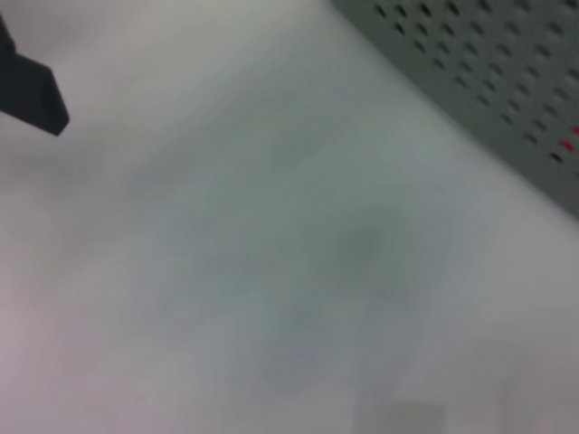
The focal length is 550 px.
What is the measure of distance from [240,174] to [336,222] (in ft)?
0.158

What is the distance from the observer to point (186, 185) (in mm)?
242

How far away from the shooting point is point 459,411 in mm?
204

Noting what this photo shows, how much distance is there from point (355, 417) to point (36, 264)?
150 mm

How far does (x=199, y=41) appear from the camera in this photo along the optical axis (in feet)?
0.859

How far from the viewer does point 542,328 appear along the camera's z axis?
0.207 metres

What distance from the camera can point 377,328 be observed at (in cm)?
21.5

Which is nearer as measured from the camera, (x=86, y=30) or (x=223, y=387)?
(x=223, y=387)

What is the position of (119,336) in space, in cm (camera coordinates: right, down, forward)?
(-7.2, 4.9, 22.8)

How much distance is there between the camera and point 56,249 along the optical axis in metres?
0.242

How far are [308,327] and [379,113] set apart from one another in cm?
9.7

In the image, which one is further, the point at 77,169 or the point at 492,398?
the point at 77,169

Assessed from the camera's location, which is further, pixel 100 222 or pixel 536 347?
pixel 100 222

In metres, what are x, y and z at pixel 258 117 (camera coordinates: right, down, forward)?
(-0.016, -0.046, 0.247)

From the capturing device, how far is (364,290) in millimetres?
220

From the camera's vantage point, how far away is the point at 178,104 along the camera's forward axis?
10.00 inches

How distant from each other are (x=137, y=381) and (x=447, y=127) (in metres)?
0.165

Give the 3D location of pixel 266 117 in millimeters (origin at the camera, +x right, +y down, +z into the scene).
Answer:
(-13, -46, 246)

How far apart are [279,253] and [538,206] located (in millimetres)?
105

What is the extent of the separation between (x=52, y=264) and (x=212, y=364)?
84mm

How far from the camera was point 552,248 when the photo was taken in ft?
0.705
